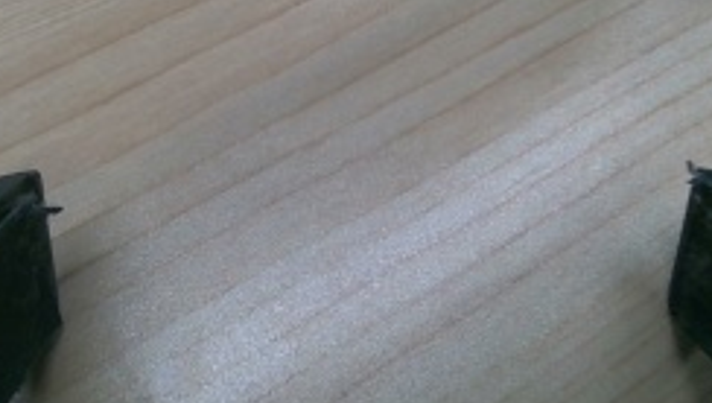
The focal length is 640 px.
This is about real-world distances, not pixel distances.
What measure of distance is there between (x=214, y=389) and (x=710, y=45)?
106mm

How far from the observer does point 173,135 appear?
10.5 centimetres

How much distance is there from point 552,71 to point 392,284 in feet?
0.163

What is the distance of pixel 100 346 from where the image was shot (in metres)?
0.091

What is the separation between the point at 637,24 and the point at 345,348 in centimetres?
8.1

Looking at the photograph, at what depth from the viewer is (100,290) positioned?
0.094 metres

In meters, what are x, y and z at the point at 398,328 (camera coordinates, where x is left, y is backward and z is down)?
(-0.006, -0.096, 0.019)

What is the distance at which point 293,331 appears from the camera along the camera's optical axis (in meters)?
0.094

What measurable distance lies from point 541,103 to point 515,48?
12 mm

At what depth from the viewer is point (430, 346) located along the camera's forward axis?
9.5cm

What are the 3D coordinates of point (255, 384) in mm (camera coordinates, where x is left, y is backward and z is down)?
(15, -91, 26)

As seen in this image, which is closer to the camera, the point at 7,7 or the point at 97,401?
the point at 97,401

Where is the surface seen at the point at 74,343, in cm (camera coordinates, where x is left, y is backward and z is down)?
(4.1, -9.0, 2.1)

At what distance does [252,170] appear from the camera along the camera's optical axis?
10.3cm

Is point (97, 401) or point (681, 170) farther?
point (681, 170)

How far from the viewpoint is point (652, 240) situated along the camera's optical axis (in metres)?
0.104

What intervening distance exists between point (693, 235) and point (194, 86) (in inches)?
3.11

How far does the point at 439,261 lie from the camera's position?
100 millimetres

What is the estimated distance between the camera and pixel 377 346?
3.72 inches

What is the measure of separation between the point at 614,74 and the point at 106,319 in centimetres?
9.5
